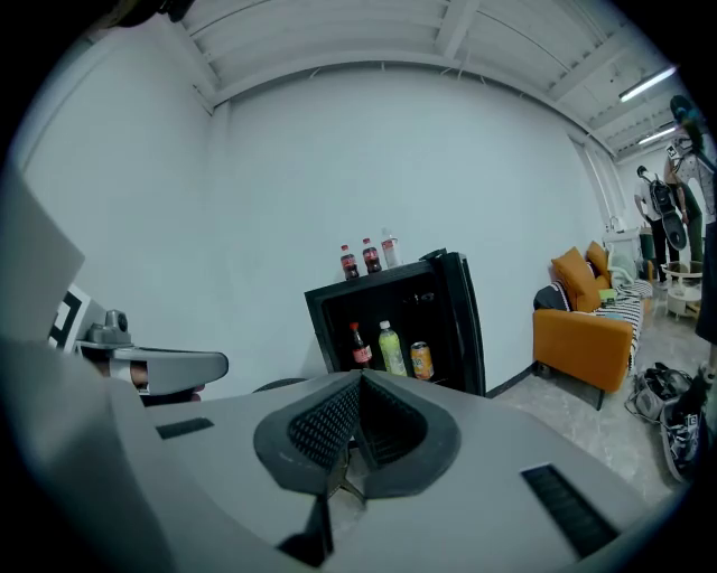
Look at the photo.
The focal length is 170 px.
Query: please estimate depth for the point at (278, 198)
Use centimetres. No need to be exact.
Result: 80cm.
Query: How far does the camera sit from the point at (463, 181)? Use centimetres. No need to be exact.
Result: 84cm.
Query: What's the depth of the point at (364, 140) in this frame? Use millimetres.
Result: 819mm.
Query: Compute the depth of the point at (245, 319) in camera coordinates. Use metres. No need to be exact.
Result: 0.79m.
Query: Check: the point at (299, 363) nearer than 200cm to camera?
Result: Yes.
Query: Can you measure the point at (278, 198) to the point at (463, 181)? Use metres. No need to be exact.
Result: 1.07m.
